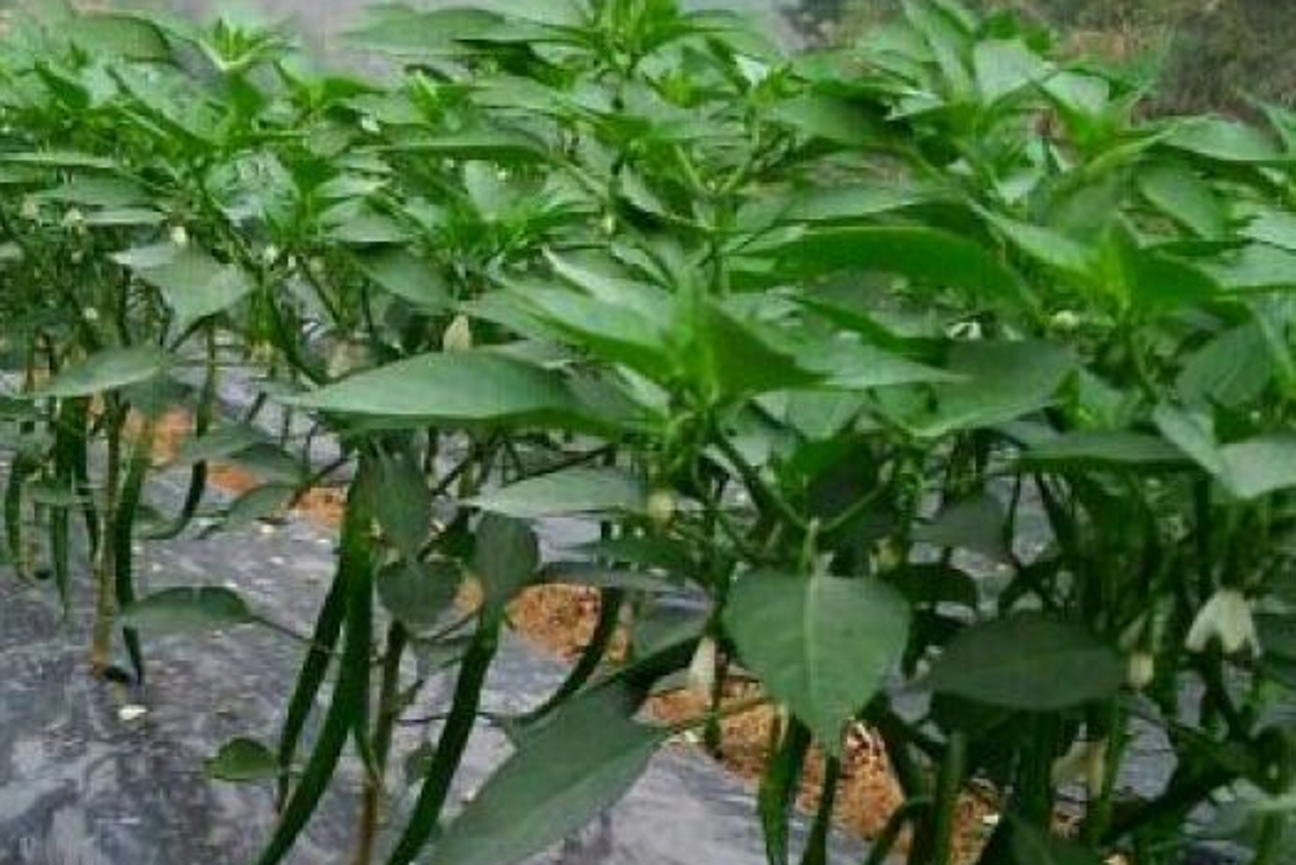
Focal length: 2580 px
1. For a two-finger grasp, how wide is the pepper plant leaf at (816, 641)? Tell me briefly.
Around 0.053 m across.
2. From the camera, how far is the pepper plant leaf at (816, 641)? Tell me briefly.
It's about 0.777 m away.
